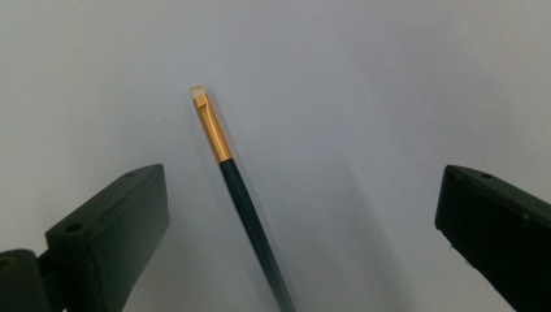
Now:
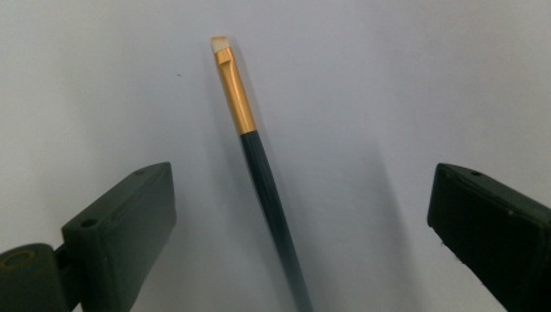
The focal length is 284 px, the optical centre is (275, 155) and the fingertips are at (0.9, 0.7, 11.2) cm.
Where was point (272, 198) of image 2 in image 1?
[250, 214]
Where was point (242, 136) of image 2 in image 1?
[220, 164]
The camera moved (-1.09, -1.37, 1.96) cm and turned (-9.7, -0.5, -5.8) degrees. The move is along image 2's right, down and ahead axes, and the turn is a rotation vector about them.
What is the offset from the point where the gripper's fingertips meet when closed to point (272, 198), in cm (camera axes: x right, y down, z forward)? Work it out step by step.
In image 1: (250, 214)
Lens distortion: small
Without the rotation = (250, 214) rotated by (9.7, 0.5, 5.8) degrees = (250, 163)
Disparity in y = 163 - 198 = -35 px
Pixels from centre = 163 - 155 = 8 px
Depth = (focal length * move down - pixels from centre * move ahead) / disparity = (284 * (-1.37) - 8 * 1.96) / (-35) = (-389.08 - 15.68) / (-35) = -404.76 / (-35) = 11.6 cm
Right of the camera = (x - centre x) * depth / focal length = (272 - 275) * 11.6 / 284 = -0.1 cm
Down from the camera = (y - centre y) * depth / focal length = (198 - 155) * 11.6 / 284 = 1.8 cm
From the fingertips = (right, down, depth) - fingertips = (-0.1, 1.8, 11.6) - (0.9, 0.7, 11.2) = (-1.0, 1.1, 0.4) cm
Between the fingers? maybe
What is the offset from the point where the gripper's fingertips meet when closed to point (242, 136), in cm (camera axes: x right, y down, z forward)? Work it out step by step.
In image 1: (220, 164)
Lens distortion: small
Without the rotation = (220, 164) rotated by (9.7, 0.5, 5.8) degrees = (224, 110)
Disparity in y = 110 - 136 = -26 px
Pixels from centre = 110 - 155 = -45 px
Depth = (focal length * move down - pixels from centre * move ahead) / disparity = (284 * (-1.37) - (-45) * 1.96) / (-26) = (-389.08 - (-88.2)) / (-26) = -300.88 / (-26) = 11.6 cm
Right of the camera = (x - centre x) * depth / focal length = (242 - 275) * 11.6 / 284 = -1.3 cm
Down from the camera = (y - centre y) * depth / focal length = (136 - 155) * 11.6 / 284 = -0.8 cm
From the fingertips = (right, down, depth) - fingertips = (-1.3, -0.8, 11.6) - (0.9, 0.7, 11.2) = (-2.2, -1.5, 0.4) cm
Between the fingers? maybe
